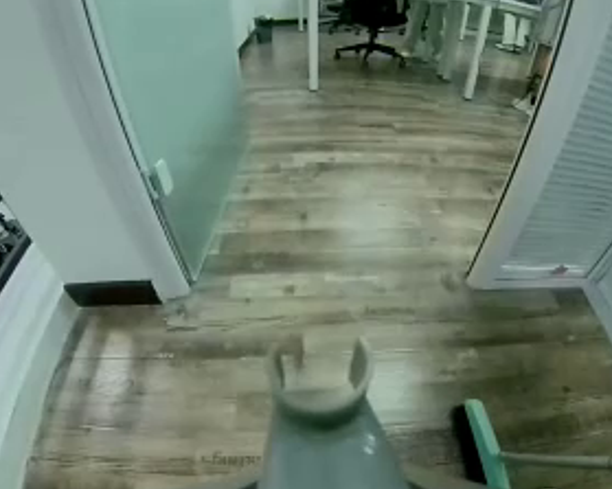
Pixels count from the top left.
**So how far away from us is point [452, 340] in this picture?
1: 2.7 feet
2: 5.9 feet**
1

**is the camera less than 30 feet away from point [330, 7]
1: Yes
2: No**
1

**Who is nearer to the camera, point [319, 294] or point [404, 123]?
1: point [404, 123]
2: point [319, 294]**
2

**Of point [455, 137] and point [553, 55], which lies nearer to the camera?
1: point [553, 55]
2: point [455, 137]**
1

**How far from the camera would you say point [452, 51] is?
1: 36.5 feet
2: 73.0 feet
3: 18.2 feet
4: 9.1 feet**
4

